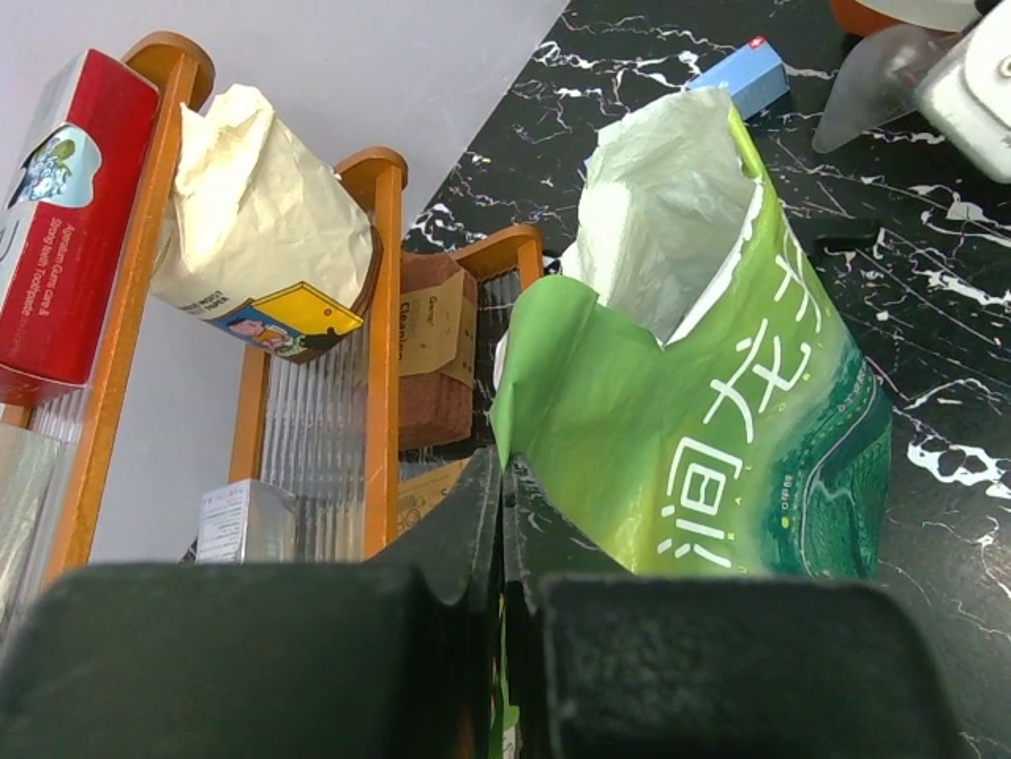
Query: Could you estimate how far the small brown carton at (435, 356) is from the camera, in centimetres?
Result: 47.3 cm, roughly.
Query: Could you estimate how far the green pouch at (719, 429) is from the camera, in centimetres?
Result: 20.6 cm, roughly.
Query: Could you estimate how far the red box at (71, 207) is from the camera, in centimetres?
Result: 29.7 cm, roughly.
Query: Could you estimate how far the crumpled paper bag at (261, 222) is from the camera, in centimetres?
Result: 32.9 cm, roughly.
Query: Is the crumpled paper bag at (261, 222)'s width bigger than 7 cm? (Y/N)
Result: Y.
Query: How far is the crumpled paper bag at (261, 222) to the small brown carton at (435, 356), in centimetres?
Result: Somewhere around 17.6 cm.
